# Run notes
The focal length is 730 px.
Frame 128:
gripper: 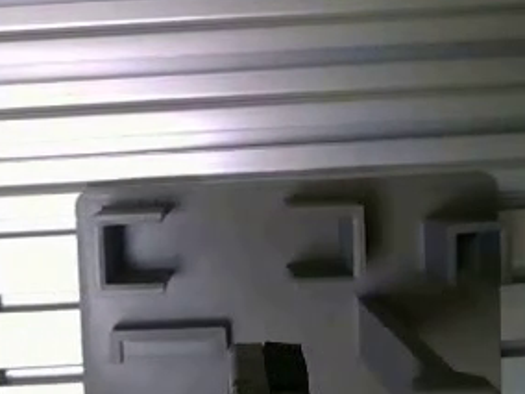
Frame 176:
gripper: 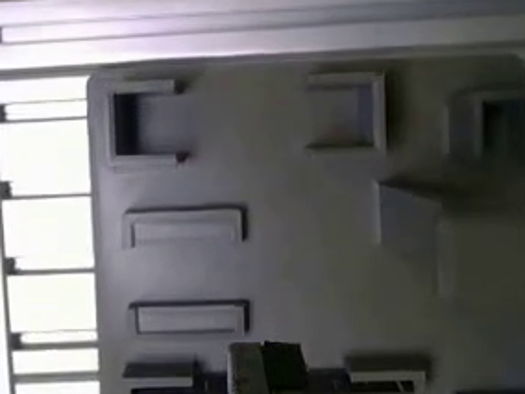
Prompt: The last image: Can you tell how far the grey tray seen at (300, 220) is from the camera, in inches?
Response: 14.3 in

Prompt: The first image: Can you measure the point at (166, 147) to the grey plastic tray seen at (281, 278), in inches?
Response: 3.5 in

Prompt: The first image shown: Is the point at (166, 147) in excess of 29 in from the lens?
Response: no

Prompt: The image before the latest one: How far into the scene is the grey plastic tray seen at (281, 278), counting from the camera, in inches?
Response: 14.8 in

